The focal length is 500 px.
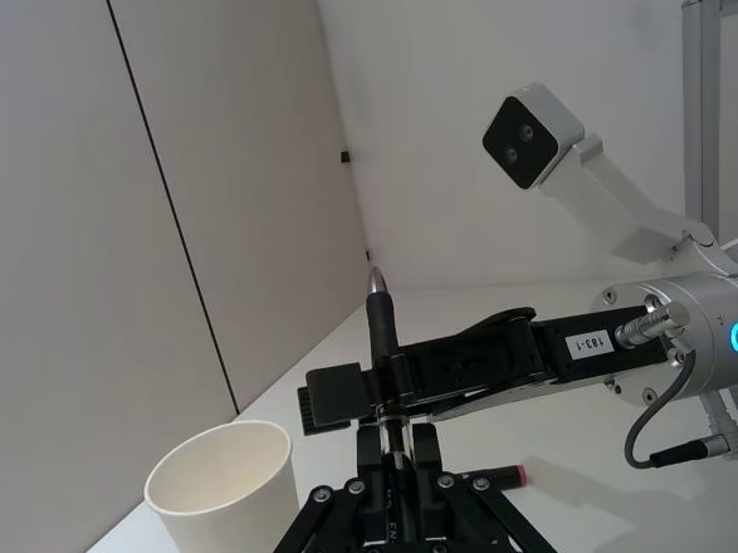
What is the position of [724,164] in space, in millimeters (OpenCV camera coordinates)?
(453, -143, 615)

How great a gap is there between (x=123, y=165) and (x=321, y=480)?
0.344 meters

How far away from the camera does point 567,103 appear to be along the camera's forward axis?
0.683 meters

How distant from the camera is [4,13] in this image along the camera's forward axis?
0.381 meters

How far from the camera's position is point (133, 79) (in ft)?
1.577

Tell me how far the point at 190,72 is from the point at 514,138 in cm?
41.5

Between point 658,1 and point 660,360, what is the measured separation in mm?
595

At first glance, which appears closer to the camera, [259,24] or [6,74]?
[6,74]

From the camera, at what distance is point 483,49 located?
2.295ft

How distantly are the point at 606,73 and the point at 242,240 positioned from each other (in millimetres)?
526

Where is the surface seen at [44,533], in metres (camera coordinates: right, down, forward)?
(-0.253, 0.200, 0.387)

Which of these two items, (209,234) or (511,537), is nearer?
(511,537)

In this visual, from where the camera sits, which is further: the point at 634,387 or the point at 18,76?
the point at 18,76

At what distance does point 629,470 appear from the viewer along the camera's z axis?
383mm

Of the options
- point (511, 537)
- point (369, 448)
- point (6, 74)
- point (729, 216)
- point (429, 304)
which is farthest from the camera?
point (429, 304)

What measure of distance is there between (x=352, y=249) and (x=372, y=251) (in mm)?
51

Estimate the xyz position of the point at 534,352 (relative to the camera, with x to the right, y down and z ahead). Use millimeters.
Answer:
(57, 26, 170)

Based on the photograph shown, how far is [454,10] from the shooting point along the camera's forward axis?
0.696 metres

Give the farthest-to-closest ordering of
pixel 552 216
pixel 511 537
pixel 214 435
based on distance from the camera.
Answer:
1. pixel 552 216
2. pixel 214 435
3. pixel 511 537

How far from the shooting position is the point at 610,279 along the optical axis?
2.448 ft

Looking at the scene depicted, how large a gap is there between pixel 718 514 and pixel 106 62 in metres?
0.613

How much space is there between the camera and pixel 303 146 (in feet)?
2.401

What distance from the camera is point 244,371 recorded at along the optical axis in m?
0.601
